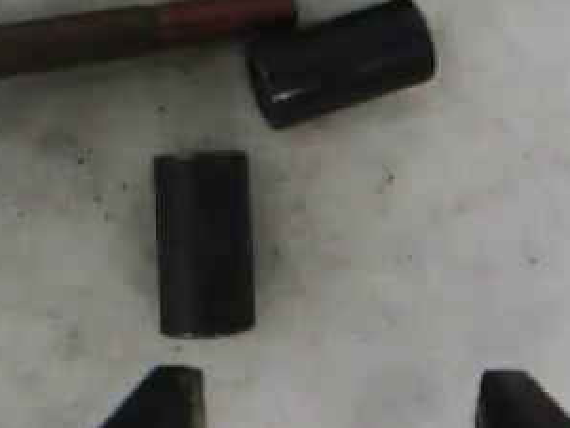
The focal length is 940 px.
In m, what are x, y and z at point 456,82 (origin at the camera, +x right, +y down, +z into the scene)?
(0.035, -0.027, 0.190)

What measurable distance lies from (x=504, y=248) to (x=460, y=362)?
25mm

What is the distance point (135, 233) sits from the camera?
18.1cm

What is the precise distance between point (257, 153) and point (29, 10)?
50 millimetres

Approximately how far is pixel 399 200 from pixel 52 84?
7.1 cm

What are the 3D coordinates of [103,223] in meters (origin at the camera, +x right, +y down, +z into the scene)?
(-0.034, 0.002, 0.180)

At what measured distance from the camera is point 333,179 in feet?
0.612

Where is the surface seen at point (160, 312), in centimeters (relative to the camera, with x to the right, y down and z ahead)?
(-2.2, 1.8, 17.0)

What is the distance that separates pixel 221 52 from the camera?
0.181 metres

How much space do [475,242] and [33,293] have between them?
88 mm

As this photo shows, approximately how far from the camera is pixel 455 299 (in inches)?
7.58

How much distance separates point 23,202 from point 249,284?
45 millimetres

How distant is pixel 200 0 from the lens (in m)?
0.172

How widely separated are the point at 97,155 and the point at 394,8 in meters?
0.062

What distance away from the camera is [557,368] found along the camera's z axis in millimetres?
197

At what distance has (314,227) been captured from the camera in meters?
0.187

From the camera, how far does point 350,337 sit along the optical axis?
18.9 cm

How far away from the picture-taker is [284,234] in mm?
186
